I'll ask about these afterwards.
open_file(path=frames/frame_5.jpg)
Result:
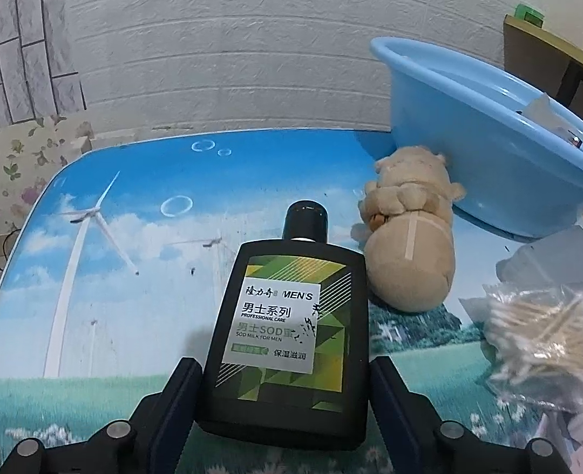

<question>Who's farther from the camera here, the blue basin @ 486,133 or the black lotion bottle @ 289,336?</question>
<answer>the blue basin</answer>
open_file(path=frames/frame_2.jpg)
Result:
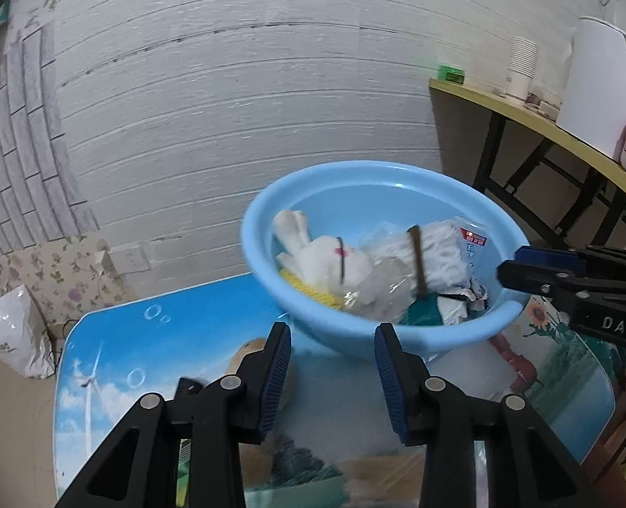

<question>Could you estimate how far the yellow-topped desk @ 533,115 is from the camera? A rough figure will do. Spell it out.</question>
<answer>thirty centimetres</answer>
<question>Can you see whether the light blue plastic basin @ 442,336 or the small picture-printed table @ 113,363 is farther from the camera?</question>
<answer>the small picture-printed table</answer>
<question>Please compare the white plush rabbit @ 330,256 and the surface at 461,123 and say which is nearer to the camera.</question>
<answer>the white plush rabbit @ 330,256</answer>
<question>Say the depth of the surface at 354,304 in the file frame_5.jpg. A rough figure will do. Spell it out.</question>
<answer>thirteen centimetres</answer>
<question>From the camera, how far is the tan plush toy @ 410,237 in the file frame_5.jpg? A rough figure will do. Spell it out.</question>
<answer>fourteen centimetres</answer>
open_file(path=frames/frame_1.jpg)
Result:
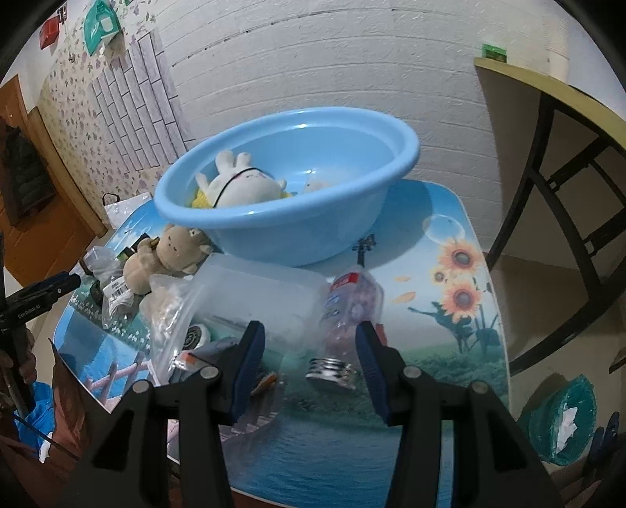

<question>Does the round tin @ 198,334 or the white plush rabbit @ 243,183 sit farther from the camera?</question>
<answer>the white plush rabbit</answer>
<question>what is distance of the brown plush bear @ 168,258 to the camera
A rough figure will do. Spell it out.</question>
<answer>twenty-one centimetres</answer>
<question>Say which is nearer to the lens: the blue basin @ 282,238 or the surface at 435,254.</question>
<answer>the blue basin @ 282,238</answer>
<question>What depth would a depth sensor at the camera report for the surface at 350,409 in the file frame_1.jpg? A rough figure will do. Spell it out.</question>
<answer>thirteen centimetres</answer>
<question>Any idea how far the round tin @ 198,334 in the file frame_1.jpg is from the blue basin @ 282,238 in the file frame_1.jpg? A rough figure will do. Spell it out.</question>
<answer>ten centimetres</answer>
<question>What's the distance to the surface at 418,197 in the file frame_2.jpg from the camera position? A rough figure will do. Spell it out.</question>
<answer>thirty-one centimetres</answer>
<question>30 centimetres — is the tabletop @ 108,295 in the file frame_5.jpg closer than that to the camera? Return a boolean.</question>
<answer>true</answer>
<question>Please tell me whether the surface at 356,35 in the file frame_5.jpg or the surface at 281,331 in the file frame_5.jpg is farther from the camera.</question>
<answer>the surface at 356,35 in the file frame_5.jpg</answer>
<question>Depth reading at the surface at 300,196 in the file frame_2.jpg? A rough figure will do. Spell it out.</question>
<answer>twenty-nine centimetres</answer>
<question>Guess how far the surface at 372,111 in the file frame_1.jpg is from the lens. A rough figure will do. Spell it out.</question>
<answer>twenty-four centimetres</answer>
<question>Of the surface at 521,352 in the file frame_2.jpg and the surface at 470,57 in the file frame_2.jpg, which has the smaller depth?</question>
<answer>the surface at 521,352 in the file frame_2.jpg</answer>
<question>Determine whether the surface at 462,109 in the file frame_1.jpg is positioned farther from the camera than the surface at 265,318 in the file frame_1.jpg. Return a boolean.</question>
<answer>true</answer>
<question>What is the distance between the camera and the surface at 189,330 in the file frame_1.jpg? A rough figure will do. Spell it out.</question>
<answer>sixteen centimetres</answer>
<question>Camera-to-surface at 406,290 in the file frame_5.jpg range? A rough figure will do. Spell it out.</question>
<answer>fourteen centimetres</answer>
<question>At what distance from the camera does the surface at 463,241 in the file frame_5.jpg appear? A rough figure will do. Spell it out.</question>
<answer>twenty-one centimetres</answer>
